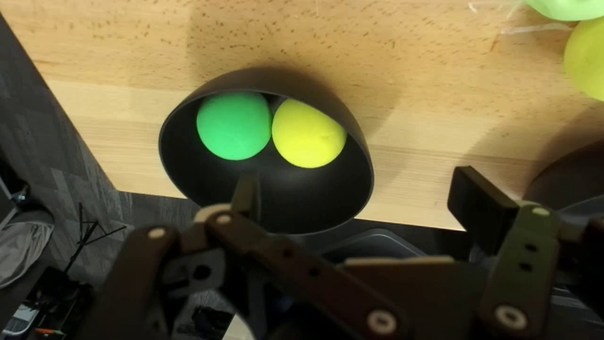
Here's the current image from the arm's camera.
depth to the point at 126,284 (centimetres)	8.5
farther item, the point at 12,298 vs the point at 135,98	point at 12,298
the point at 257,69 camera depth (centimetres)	24.6
